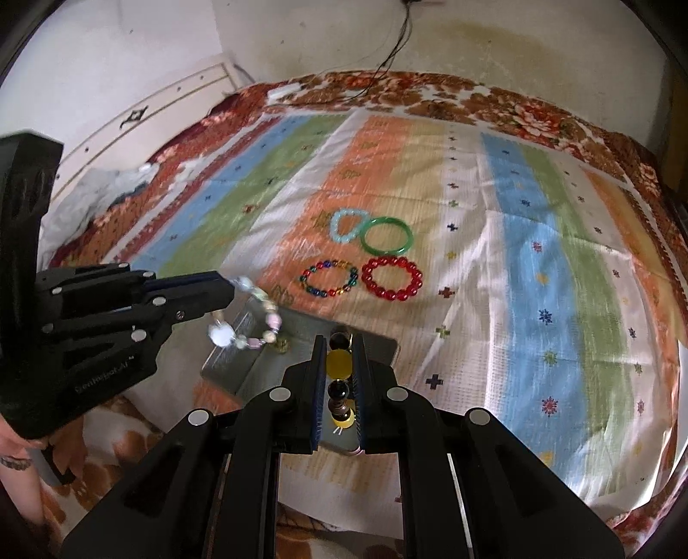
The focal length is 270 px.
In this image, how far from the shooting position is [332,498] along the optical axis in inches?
6.58

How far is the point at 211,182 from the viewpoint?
1.680 ft

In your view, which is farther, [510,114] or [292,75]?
[292,75]

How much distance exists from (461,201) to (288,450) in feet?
1.388

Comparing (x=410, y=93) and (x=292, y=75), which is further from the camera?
(x=292, y=75)

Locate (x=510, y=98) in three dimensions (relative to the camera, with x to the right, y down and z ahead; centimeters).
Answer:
(59.2, -65.0, 62.3)

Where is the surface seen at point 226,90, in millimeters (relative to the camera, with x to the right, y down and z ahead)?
(-564, -931, 942)

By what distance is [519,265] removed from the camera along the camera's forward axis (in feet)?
0.984

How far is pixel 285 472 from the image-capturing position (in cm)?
18.5

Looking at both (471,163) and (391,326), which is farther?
(471,163)

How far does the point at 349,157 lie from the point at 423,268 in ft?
1.041

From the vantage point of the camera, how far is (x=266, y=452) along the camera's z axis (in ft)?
0.173

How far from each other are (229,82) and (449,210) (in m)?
1.268

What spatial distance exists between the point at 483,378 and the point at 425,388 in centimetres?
5.9

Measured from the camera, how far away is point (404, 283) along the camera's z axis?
12.00 inches

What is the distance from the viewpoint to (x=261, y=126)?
2.312ft

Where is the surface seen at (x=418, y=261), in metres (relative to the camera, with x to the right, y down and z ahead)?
(0.095, -0.025, 0.323)

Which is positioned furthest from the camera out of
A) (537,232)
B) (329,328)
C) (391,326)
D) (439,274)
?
(537,232)

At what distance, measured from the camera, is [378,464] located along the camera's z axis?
183mm

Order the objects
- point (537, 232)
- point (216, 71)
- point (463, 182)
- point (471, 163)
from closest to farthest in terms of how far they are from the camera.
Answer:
point (537, 232)
point (463, 182)
point (471, 163)
point (216, 71)

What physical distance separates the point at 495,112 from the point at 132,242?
107.9cm

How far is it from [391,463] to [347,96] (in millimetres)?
1001

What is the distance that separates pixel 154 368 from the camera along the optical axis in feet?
0.282
